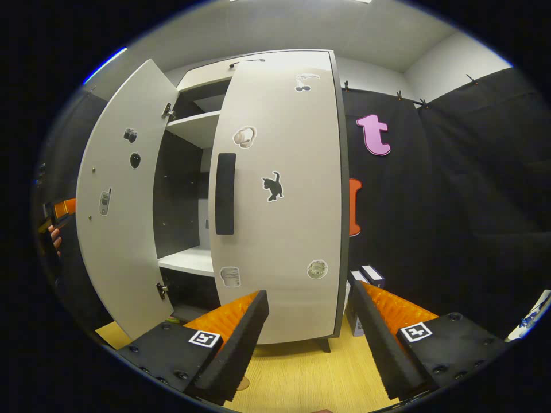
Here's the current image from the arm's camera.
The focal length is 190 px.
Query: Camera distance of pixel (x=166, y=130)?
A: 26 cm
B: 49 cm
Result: B
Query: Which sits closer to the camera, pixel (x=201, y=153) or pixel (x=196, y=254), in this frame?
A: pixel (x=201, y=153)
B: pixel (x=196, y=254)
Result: B
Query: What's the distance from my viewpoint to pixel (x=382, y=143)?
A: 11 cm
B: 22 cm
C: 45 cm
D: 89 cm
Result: D
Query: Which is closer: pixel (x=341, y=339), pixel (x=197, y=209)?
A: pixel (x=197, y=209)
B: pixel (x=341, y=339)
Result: B
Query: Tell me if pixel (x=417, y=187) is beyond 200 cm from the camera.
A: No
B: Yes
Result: A
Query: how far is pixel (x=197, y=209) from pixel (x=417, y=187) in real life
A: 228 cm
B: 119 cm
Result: B
